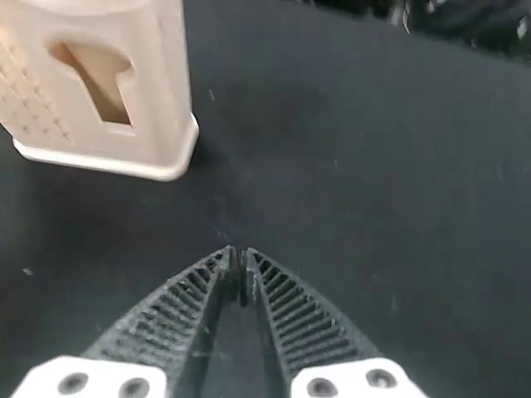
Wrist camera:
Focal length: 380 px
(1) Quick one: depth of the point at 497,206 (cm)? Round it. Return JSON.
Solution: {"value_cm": 29}
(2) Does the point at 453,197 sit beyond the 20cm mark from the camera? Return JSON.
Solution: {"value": true}
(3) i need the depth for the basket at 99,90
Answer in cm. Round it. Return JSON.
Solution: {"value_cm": 23}
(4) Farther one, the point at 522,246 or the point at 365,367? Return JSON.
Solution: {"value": "point at 522,246"}
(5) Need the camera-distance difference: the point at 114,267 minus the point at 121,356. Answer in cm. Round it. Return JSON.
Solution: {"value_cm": 18}
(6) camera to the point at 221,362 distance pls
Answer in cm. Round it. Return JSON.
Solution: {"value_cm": 24}
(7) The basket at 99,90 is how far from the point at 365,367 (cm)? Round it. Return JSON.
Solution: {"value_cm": 22}
